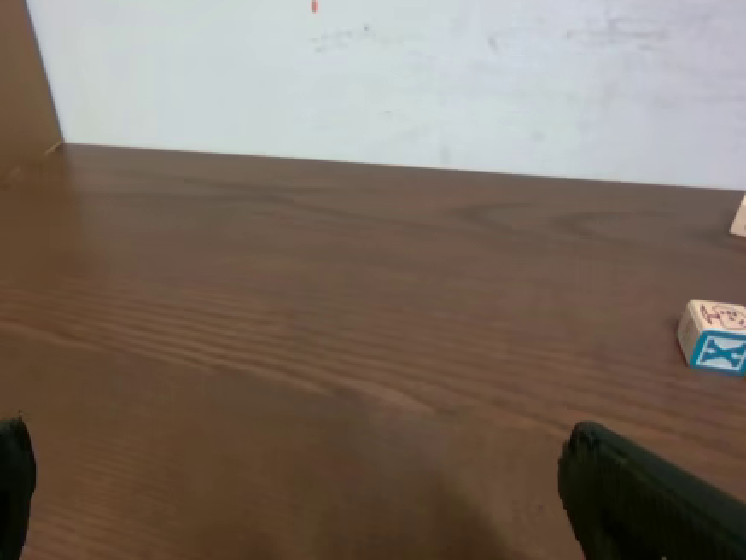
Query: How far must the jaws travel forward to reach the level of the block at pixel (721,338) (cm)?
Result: 19.3
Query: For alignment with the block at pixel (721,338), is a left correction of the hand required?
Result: no
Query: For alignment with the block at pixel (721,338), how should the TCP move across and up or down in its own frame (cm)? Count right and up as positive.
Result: (24.5, -11.2)
